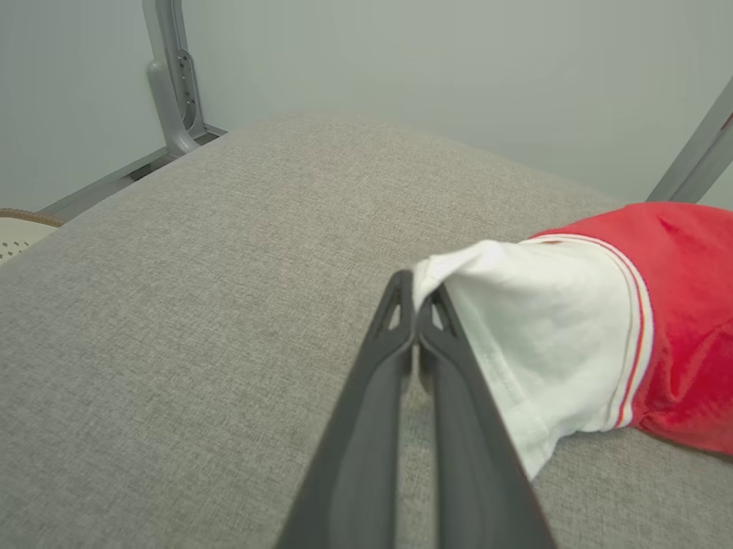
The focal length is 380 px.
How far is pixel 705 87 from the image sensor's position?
46.5cm

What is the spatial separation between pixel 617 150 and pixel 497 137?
7.92 inches

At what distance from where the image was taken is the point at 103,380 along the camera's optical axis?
172 millimetres

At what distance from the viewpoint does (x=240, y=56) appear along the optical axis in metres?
0.777

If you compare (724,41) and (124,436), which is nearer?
(124,436)

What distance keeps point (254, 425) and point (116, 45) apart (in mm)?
761

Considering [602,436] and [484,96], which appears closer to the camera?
[602,436]

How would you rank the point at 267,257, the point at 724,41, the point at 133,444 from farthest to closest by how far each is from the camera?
the point at 724,41
the point at 267,257
the point at 133,444

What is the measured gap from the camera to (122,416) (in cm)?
16.2

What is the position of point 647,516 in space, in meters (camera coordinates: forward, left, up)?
(0.144, -0.119, -0.104)

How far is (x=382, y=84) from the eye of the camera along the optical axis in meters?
0.679

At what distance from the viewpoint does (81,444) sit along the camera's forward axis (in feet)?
0.506

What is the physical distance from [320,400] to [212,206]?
16.3 cm

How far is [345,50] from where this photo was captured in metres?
0.671

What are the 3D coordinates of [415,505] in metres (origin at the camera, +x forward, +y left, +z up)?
(0.145, -0.019, -0.091)

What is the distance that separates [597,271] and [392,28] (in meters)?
0.641

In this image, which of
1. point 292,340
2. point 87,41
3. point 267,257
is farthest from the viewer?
point 87,41

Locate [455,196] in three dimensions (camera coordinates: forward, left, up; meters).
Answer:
(0.295, -0.073, 0.064)

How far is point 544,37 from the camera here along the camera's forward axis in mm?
520

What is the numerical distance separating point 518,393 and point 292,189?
0.217 m

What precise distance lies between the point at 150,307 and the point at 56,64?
612mm

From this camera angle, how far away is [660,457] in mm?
160

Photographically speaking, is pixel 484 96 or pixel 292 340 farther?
pixel 484 96
